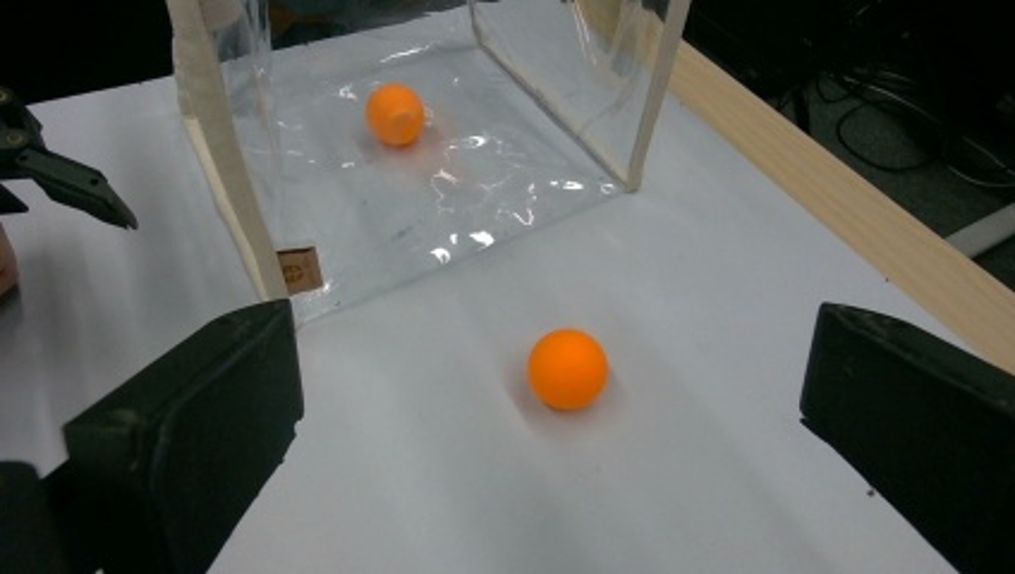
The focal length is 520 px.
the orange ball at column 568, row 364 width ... 3.7cm.
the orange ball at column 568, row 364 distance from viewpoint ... 24.7cm.
